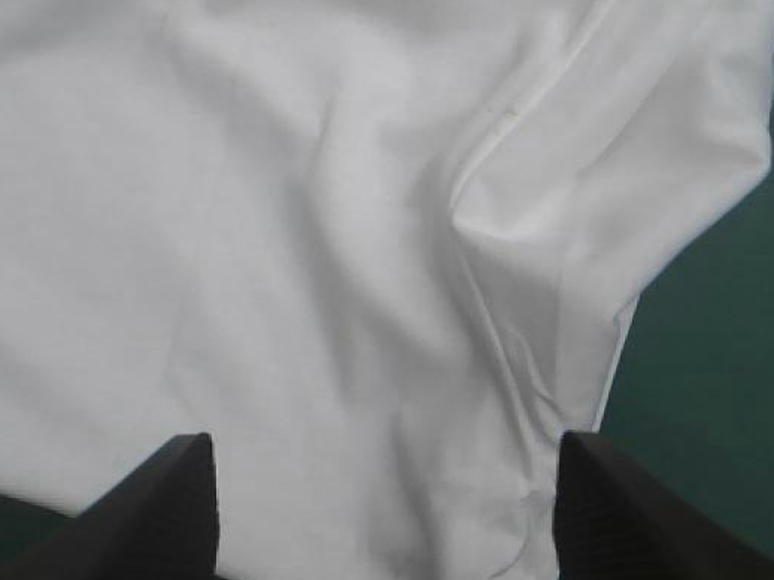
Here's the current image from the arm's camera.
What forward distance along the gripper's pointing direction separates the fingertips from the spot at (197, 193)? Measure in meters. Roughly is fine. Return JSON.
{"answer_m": 0.16}
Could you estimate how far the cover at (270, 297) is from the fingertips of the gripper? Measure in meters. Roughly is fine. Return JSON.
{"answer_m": 0.15}
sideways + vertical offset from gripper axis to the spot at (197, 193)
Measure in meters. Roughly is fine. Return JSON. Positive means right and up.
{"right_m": -0.07, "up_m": 0.01}
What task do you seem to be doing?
It looks like handling a piece of white cloth, perhaps to fold it or spread it out, though the exact goal isn't clear.
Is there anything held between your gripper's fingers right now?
No, nothing appears to be gripped between the fingers, though there is white cloth just beyond them.
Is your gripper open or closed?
It is open, with its two dark fingers spread well apart.
